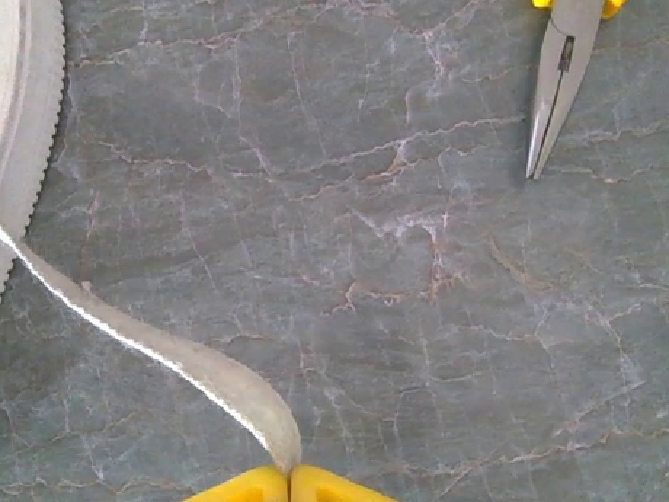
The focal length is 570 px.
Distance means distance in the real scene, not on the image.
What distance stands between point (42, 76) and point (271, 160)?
3.83 inches

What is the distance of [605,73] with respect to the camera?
221mm

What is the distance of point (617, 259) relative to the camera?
212 millimetres

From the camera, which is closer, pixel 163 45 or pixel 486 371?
pixel 486 371

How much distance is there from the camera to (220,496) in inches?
3.04

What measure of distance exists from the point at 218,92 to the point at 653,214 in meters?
0.169

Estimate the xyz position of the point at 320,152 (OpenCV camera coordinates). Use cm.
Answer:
(-0.6, -3.8, 22.2)

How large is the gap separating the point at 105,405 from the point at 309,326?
8.6cm

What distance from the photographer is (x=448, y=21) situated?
22.7cm

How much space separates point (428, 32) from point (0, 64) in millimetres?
161

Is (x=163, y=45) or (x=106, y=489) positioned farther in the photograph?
(x=163, y=45)

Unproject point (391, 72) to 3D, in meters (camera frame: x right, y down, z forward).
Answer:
(0.022, -0.069, 0.225)

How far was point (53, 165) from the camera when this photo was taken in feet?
0.747

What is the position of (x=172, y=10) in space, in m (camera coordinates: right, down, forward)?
(-0.067, -0.098, 0.233)

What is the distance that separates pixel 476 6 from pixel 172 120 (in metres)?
0.126

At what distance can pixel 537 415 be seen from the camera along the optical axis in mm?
206

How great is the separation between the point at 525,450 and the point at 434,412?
0.113 feet

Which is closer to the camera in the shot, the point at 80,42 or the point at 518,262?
the point at 518,262

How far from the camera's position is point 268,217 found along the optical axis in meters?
0.220

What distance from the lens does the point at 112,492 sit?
0.209 metres

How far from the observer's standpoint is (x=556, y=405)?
20.6 cm
